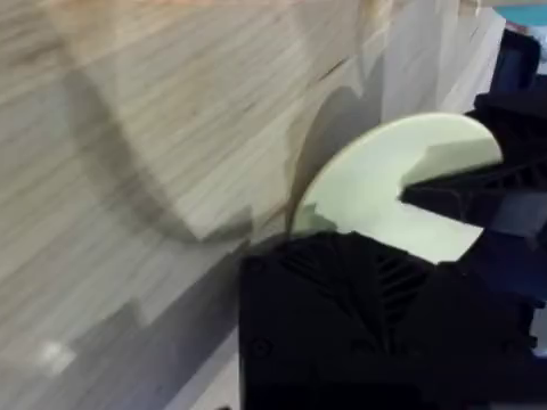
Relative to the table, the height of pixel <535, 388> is 94mm.
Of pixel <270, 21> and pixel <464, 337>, pixel <464, 337> is higher.
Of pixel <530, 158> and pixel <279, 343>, pixel <530, 158> is higher.
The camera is 80mm above the table.
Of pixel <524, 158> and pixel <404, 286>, pixel <524, 158> is higher.
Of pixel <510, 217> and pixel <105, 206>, pixel <105, 206> is lower.
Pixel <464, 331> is 80mm above the table.
